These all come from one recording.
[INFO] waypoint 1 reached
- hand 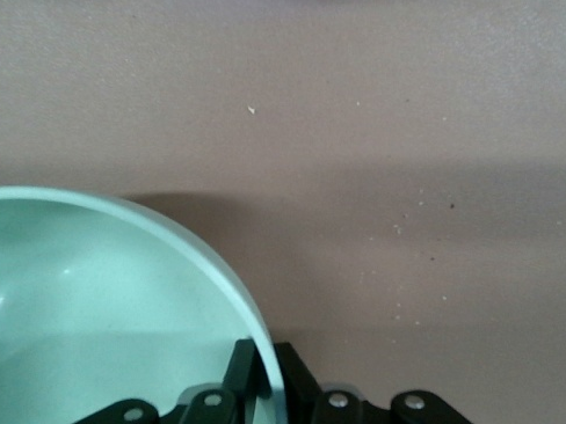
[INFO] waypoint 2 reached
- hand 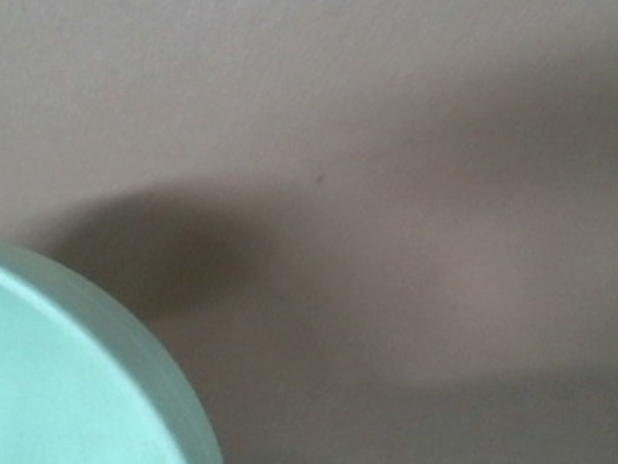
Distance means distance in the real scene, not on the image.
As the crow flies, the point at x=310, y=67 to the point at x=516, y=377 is 10 centimeters.
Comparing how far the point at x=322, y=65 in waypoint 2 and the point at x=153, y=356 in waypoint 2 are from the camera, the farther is the point at x=322, y=65 in waypoint 2.
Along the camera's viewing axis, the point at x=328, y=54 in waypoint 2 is 18 centimeters out.
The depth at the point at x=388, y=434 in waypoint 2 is 20 centimeters.
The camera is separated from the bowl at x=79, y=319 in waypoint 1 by 18 centimeters.
